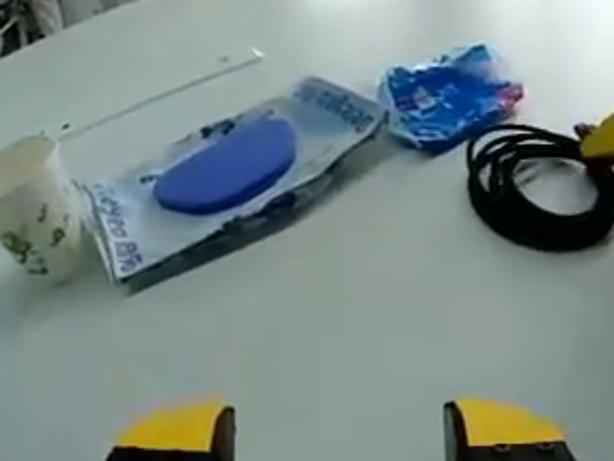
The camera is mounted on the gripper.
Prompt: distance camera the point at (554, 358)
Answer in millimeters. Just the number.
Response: 188

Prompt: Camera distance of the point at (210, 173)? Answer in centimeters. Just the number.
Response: 30.9

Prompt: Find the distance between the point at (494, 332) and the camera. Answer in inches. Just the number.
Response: 8.1

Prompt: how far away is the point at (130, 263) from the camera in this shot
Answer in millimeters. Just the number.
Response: 260

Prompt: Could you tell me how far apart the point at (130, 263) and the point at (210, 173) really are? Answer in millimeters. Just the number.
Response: 87

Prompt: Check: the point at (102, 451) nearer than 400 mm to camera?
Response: Yes.

